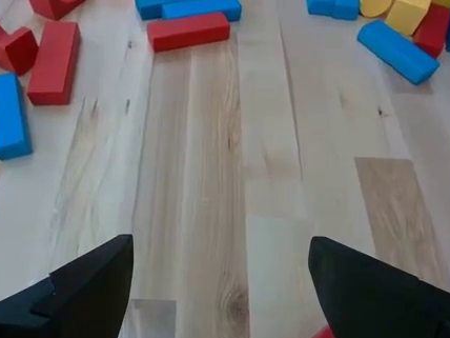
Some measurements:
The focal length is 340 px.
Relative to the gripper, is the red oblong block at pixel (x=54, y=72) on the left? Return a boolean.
true
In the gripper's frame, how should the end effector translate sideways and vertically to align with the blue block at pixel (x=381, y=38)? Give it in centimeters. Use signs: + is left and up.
-16.7, 8.4
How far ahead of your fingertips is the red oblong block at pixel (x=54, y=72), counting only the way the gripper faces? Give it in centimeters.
19.8
